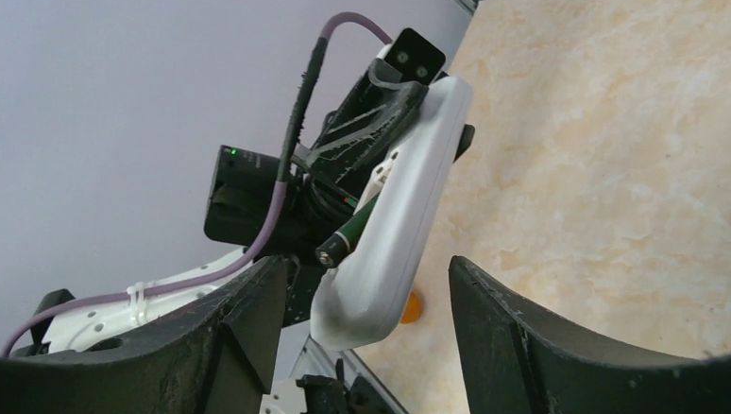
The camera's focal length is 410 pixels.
1. Could you estimate how far the surface at (694, 138) is from the camera, in inches? Number only.
15.1
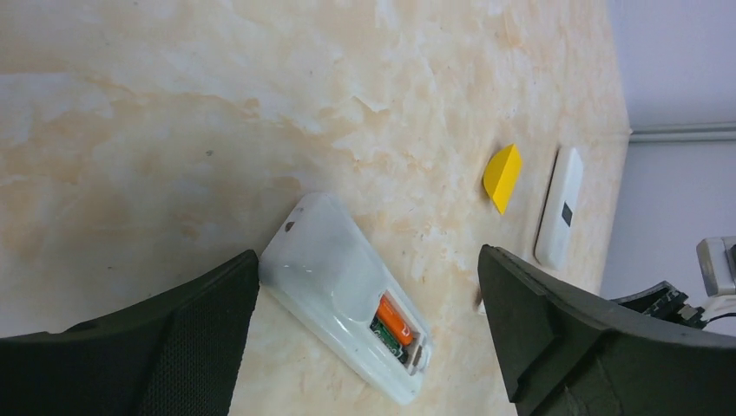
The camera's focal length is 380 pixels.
2. Could you estimate how far the surface at (531, 23) is from the camera, in inches? Number only.
13.2
